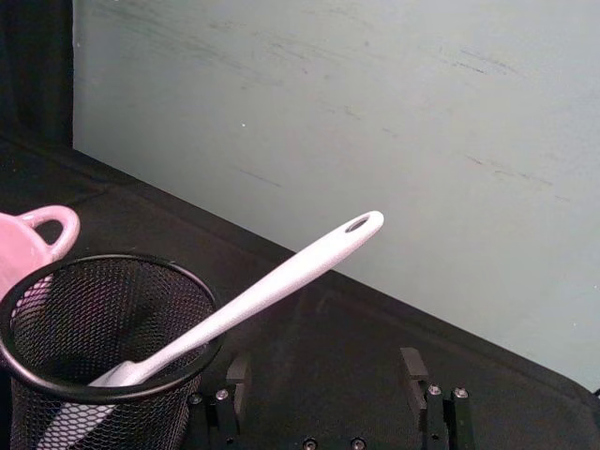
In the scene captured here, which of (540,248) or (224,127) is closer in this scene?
(540,248)

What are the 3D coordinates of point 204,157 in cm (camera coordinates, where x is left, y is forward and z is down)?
(20.4, 79.5, -14.7)

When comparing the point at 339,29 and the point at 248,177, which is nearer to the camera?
the point at 339,29

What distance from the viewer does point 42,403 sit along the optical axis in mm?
131

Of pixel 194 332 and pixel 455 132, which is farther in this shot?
pixel 455 132

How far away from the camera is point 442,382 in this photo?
1.088ft

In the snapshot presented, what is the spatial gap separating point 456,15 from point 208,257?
0.527 m

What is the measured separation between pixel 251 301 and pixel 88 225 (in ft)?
0.956

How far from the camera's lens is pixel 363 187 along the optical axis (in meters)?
0.712

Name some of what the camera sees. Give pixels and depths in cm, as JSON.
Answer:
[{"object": "spoon", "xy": [282, 280], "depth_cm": 15.1}]

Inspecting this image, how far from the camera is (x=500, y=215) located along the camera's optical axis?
0.654m

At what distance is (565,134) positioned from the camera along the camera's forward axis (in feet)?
1.908

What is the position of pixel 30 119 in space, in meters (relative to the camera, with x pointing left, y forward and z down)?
(0.587, 0.797, -0.231)

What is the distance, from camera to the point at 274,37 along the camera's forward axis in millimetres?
662

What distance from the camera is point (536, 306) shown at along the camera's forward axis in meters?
0.691

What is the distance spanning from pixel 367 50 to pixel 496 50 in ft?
0.659

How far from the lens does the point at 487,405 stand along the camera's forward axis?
325mm

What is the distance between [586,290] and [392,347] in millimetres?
521
